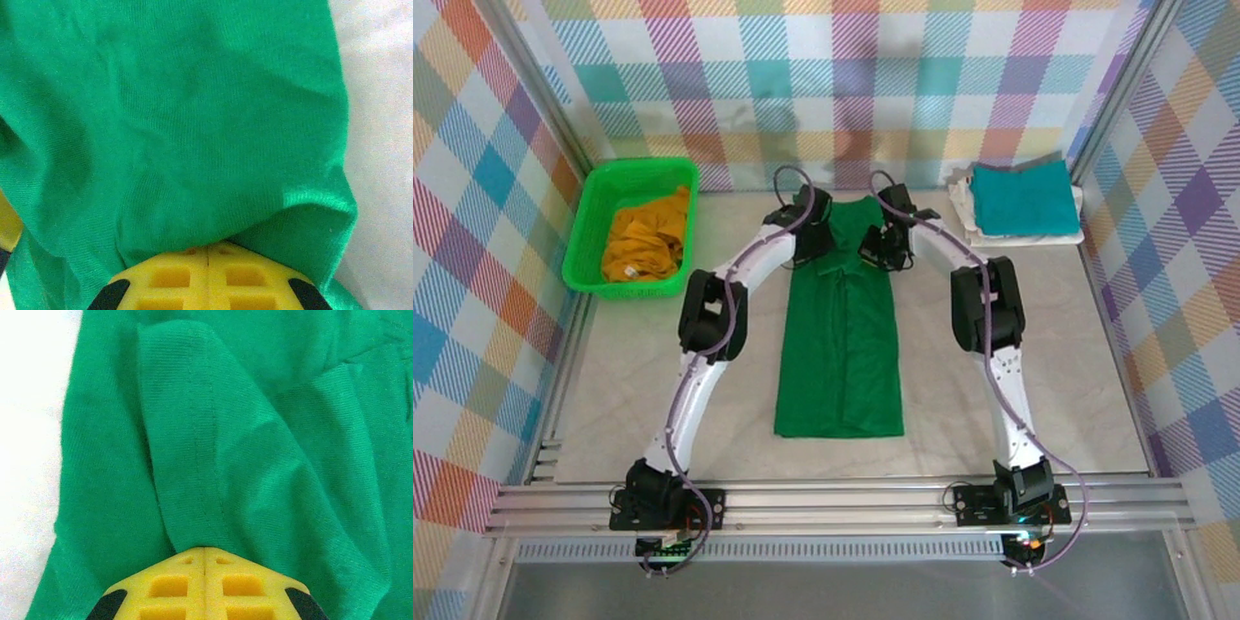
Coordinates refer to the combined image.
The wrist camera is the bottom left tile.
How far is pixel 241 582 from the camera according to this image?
7.1 cm

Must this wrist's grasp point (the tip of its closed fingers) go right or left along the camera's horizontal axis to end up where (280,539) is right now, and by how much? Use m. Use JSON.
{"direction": "right", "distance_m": 0.028}

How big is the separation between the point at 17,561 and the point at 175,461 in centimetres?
6.0

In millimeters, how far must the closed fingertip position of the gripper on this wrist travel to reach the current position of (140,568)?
23

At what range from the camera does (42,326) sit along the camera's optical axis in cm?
8.4

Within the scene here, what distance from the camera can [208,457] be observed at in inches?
3.50

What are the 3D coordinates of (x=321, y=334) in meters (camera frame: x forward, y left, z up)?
(0.101, -0.048, 0.053)

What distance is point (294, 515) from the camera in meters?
0.095

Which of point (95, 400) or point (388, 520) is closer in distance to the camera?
point (95, 400)

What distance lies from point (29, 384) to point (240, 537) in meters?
0.088

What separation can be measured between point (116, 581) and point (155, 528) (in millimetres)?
22

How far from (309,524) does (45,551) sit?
0.092m

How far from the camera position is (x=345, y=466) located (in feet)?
0.331

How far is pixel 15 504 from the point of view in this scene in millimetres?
81

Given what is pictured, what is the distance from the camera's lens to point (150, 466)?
9.1 cm

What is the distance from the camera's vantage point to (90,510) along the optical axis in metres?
0.085

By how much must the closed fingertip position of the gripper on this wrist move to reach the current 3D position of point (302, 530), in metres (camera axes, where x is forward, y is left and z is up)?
(0.002, -0.036, 0.011)

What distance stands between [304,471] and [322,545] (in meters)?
0.028

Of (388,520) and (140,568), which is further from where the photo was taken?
(388,520)

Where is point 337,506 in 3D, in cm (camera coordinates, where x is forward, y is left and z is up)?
(10.2, -5.4, -1.6)

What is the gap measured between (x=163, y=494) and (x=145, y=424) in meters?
0.025

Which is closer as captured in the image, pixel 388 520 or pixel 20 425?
pixel 20 425

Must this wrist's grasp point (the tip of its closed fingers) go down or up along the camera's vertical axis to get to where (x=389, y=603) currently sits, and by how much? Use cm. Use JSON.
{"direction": "down", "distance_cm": 2.2}

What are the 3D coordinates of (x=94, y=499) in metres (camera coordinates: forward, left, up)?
(0.085, 0.037, -0.011)

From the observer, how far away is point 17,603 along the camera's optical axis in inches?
3.15
